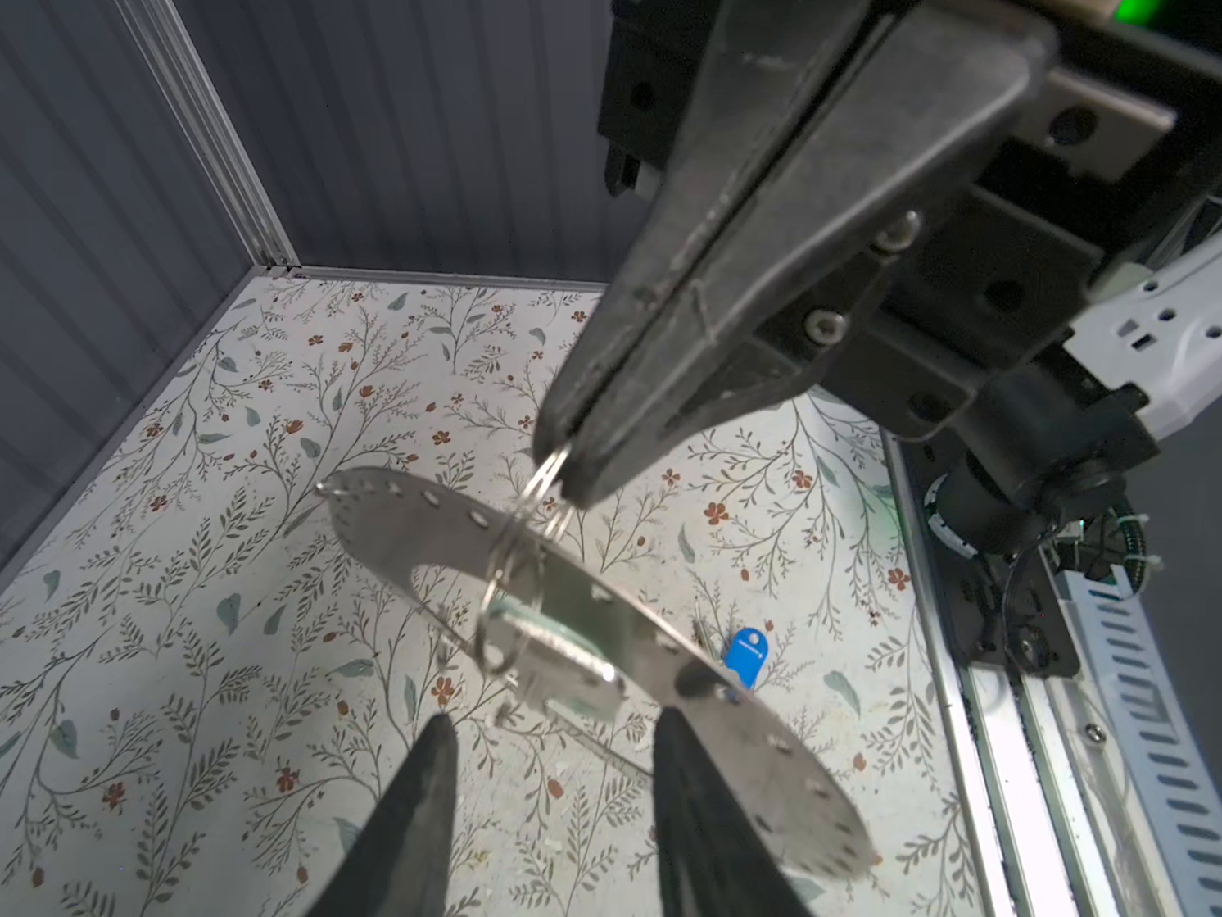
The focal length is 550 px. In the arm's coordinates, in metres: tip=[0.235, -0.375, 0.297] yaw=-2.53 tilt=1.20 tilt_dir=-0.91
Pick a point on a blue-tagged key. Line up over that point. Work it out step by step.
Blue-tagged key: pixel (749, 648)
Spot straight below the gripper: (610, 889)
Error right in the picture ≈ 0.100 m
Error up in the picture ≈ 0.113 m
Picture right, in the arm's axes = (cos(yaw), sin(yaw)) = (cos(-2.53), sin(-2.53)) = (-0.819, -0.574)
Picture up, in the arm's axes = (-sin(yaw), cos(yaw)) = (0.574, -0.819)
Move = error right × picture right + error up × picture up = 0.100 × (-0.819, -0.574) + 0.113 × (0.574, -0.819) = (-0.017, -0.150) m
Goal = tip + move = (0.235, -0.375) + (-0.017, -0.150) = (0.218, -0.525) m
Distance to move = √((-0.017)² + (-0.150)²) = 0.151 m
Lined up before the move (within 0.02 m)? 0.151 ≥ 0.02, so no
